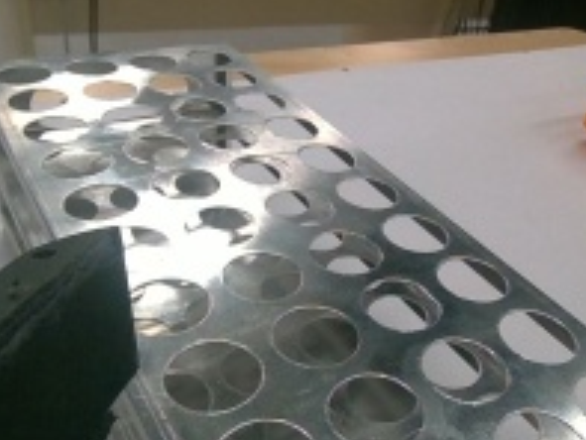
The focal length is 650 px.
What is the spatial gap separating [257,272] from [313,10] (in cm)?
173.3

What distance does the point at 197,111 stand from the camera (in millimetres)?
231

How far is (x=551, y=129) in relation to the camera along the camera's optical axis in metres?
0.434

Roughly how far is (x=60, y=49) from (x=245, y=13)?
0.453 meters

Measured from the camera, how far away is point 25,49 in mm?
1550

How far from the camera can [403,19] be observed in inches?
75.57

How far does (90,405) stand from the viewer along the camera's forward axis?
8.1 cm

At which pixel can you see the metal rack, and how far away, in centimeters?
[316,328], 14.3 centimeters

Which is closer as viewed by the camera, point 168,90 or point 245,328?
point 245,328

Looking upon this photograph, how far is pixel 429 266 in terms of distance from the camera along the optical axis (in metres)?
0.166

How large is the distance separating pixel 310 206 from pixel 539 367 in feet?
0.256

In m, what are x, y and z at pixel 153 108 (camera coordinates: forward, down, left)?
(0.231, -0.038, 0.047)

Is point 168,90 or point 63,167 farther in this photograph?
point 168,90

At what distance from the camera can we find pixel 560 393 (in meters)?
0.130

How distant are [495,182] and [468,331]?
234 mm

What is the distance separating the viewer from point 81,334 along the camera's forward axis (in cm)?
7.9

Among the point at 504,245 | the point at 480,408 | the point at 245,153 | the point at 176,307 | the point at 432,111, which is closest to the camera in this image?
the point at 480,408

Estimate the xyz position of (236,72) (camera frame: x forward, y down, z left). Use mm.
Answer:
(266, -59, 22)
